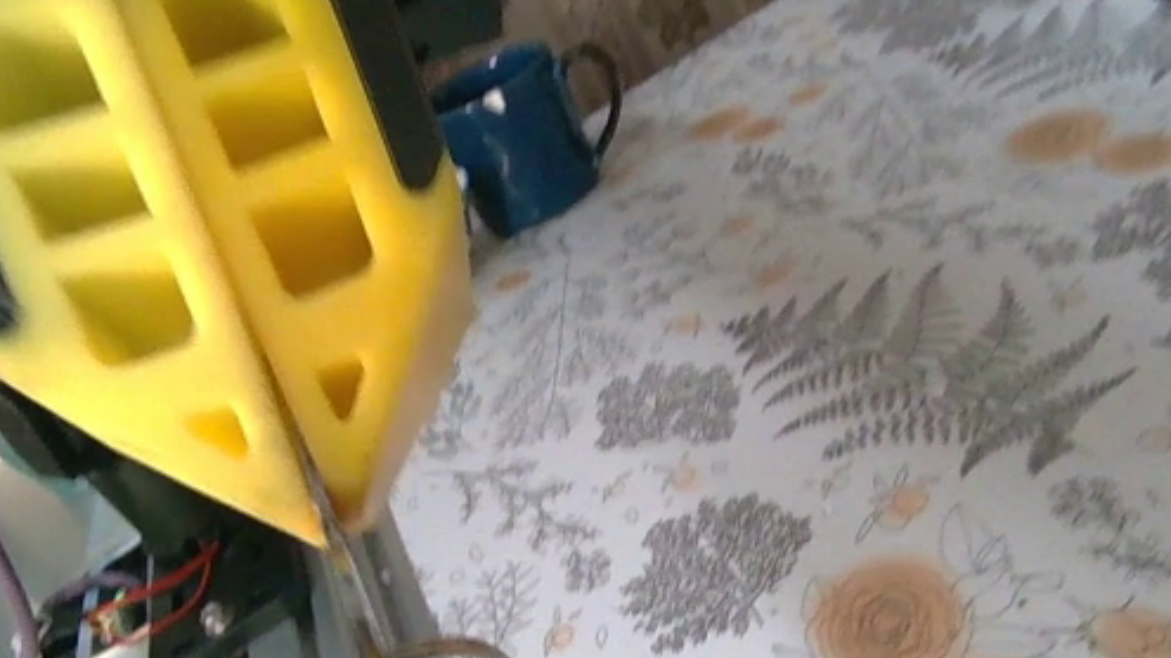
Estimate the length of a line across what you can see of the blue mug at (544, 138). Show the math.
Real span ≈ 10.6 cm
Opposite edges: (508, 49), (572, 204)
Span in the image = √((572 - 508)² + (204 - 49)²) = 168 px
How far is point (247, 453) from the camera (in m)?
0.09
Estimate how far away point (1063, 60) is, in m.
0.43
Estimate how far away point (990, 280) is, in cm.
33.4
